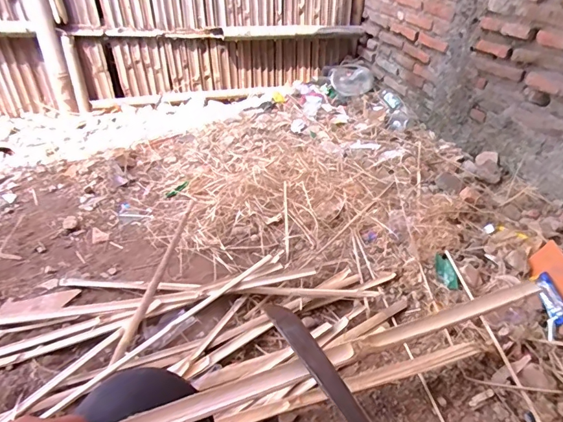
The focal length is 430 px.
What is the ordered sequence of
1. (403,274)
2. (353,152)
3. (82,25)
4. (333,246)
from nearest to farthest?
1. (403,274)
2. (333,246)
3. (353,152)
4. (82,25)

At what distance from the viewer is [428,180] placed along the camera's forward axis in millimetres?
1506

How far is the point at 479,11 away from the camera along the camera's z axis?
1.577m

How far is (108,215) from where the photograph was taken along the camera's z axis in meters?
1.490

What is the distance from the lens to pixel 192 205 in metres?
1.432

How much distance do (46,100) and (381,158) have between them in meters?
1.475

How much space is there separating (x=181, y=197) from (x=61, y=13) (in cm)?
100.2

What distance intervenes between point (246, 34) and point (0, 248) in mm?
1397

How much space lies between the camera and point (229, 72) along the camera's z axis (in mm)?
2160

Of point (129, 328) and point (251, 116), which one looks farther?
point (251, 116)

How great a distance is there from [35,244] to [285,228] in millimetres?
772

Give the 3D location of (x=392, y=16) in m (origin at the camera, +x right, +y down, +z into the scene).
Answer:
(0.544, -0.954, 2.065)

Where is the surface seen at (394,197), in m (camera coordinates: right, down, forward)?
(0.386, -0.045, 1.429)

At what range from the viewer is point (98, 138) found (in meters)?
1.884

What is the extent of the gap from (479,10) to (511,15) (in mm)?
150

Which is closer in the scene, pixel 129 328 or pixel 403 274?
pixel 129 328

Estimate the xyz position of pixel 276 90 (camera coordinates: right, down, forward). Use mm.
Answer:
(-21, -642, 2281)

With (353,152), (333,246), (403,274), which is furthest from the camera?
(353,152)

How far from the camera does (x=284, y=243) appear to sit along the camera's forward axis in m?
1.332

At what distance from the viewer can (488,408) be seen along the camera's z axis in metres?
0.909

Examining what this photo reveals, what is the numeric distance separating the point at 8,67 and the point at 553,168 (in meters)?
2.247

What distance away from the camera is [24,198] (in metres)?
1.595
